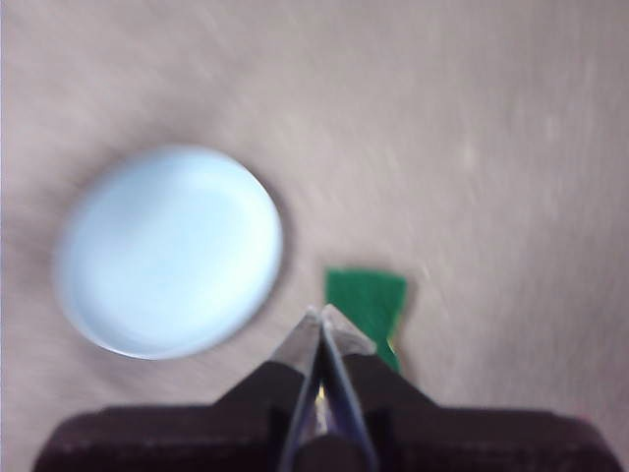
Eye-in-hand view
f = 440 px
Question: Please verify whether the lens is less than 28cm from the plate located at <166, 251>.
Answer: No.

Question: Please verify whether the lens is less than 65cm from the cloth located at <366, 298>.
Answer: Yes.

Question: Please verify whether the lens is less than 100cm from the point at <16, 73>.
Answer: Yes.

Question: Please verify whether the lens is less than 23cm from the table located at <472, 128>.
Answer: No.

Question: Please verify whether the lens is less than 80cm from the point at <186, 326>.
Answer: Yes.

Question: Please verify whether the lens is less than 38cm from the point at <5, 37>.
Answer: No.

